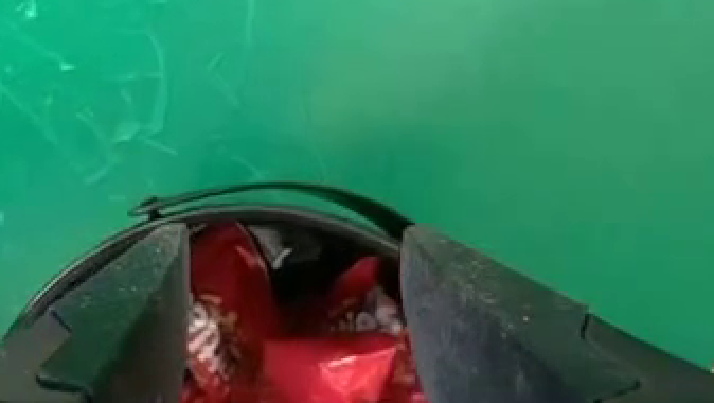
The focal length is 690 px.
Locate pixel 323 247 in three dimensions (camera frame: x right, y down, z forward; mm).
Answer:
(-14, 17, 270)

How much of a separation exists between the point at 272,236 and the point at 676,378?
21.0 centimetres

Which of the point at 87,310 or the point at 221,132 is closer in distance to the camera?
the point at 87,310

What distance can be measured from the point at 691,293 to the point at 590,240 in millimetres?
47

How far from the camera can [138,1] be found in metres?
0.27

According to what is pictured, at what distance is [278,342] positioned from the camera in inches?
9.56

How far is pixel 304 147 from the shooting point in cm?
28.4

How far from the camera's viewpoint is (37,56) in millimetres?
264

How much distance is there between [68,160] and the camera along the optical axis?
10.74 inches

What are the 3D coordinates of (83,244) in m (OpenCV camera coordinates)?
(-0.116, 0.019, 0.279)

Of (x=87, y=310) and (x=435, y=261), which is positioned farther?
(x=435, y=261)

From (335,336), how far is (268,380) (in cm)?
2.9

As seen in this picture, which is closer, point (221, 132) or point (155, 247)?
point (155, 247)

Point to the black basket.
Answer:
[240, 208]

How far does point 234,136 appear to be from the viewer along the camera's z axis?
0.919 ft

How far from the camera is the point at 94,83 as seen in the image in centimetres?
26.9

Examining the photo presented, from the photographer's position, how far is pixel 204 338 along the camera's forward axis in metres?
0.25

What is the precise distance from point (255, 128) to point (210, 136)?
1.9 cm
